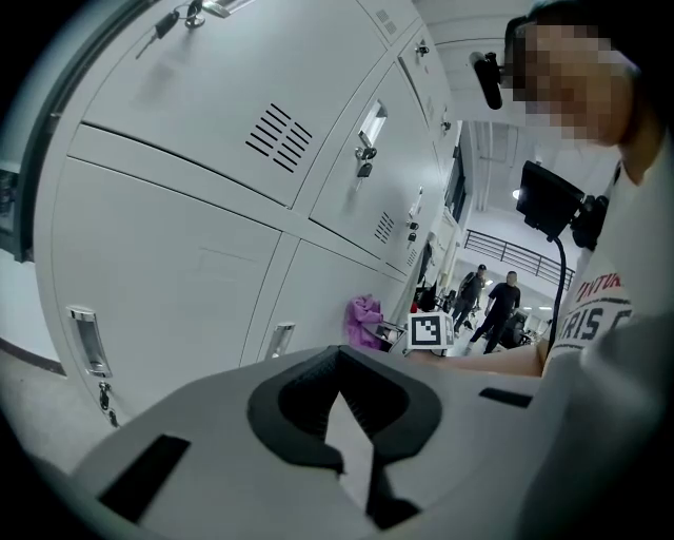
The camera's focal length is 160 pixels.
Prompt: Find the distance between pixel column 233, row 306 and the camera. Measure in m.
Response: 0.184 metres.

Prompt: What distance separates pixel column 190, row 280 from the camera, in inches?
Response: 5.4 inches.

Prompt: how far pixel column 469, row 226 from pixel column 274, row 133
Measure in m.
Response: 6.773 metres.

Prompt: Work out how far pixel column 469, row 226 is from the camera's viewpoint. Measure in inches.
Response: 184.8 inches.

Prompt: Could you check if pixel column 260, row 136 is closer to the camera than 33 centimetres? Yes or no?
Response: Yes.

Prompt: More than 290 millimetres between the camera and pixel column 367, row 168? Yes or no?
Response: No.

